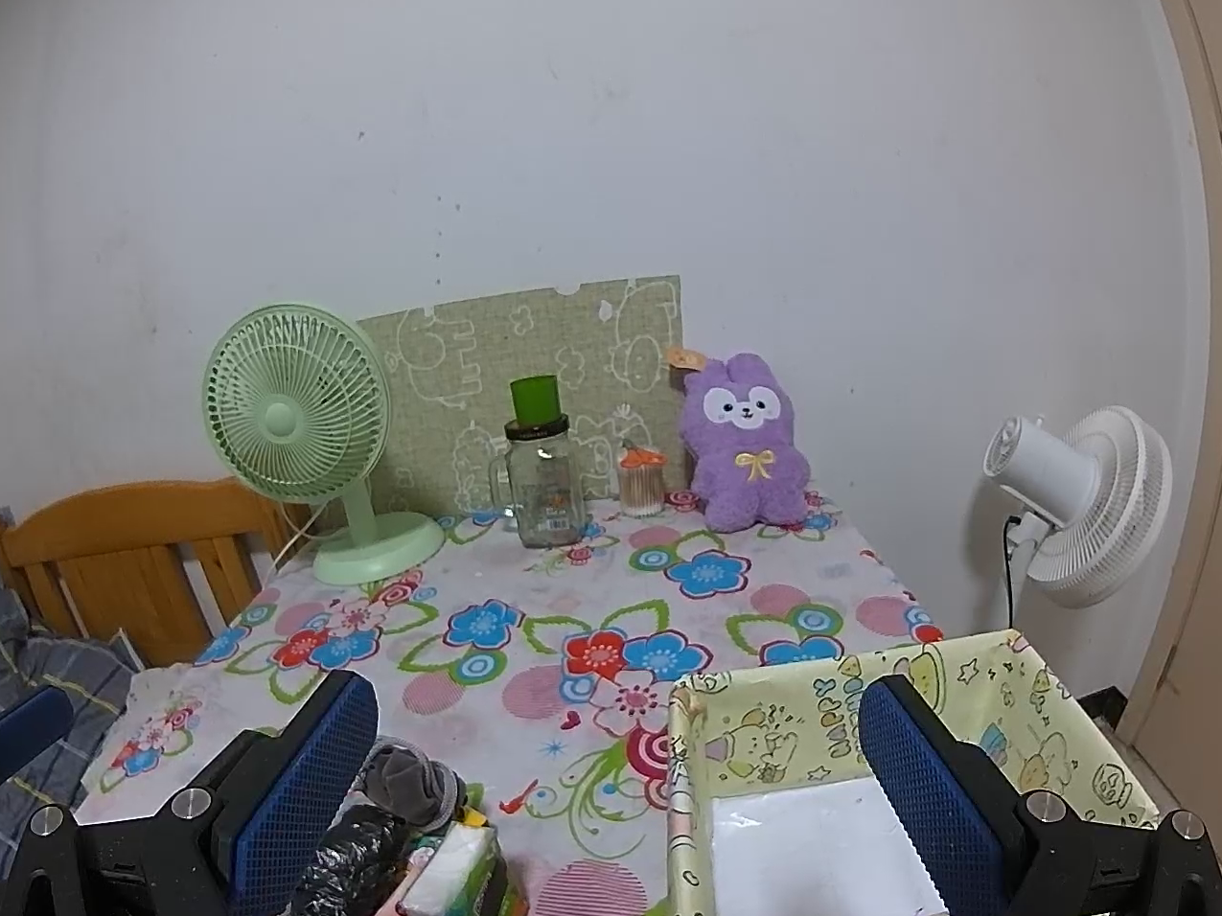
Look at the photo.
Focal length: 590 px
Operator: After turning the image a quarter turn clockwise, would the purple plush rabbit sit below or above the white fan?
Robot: above
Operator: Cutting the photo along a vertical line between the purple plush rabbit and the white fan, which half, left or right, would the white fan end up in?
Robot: right
